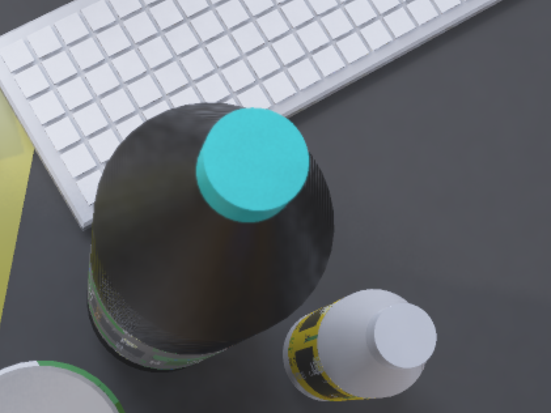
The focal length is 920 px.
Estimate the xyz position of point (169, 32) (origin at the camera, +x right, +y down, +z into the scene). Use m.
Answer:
(-0.066, -0.110, 0.576)

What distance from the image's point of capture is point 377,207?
59.7 centimetres

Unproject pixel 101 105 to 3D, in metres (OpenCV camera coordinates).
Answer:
(-0.106, -0.062, 0.559)

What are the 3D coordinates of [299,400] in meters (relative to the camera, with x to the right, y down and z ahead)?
(0.014, 0.117, 0.558)

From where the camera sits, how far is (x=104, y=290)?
1.192ft

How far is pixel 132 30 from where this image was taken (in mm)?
571

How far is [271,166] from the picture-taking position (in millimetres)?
259

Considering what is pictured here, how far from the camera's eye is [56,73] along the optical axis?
55.5 centimetres

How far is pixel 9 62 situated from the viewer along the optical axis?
55.0cm

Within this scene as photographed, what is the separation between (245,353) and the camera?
558mm

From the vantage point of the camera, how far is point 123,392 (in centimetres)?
53.8

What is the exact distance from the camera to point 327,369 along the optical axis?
0.474m
